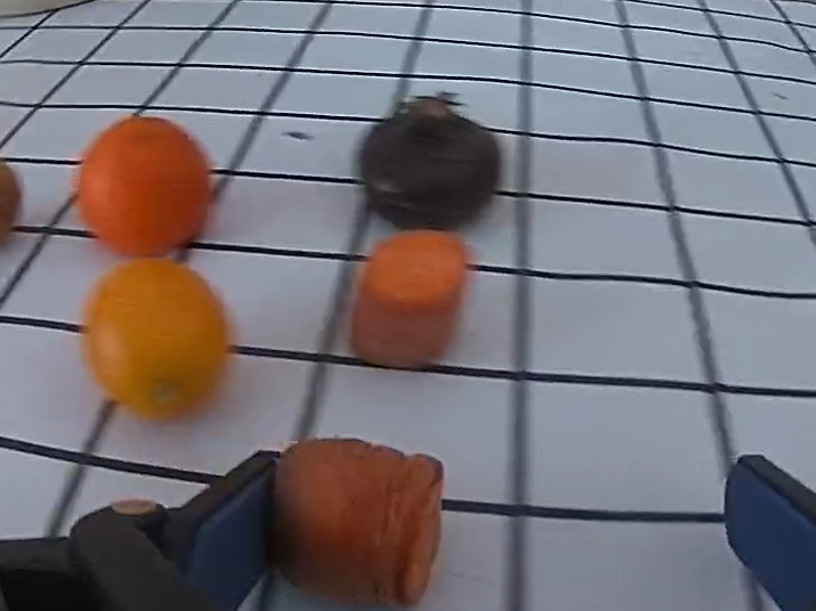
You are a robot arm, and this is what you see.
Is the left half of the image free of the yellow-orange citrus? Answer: no
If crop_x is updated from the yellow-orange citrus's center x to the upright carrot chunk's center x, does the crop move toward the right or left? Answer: right
